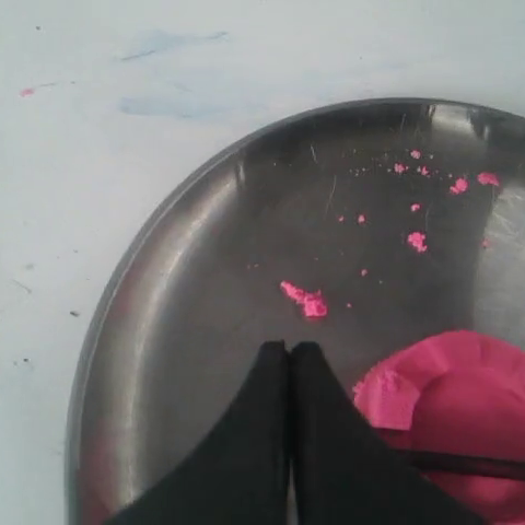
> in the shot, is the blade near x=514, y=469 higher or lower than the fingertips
lower
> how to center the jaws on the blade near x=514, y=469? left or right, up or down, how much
right 6.1 cm and down 3.8 cm
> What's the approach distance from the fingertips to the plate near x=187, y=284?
7.1 cm
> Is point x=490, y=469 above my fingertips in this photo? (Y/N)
N
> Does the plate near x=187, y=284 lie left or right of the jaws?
left
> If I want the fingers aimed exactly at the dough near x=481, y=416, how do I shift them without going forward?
right 5.5 cm and down 2.9 cm
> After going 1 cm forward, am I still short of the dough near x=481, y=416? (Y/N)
Y
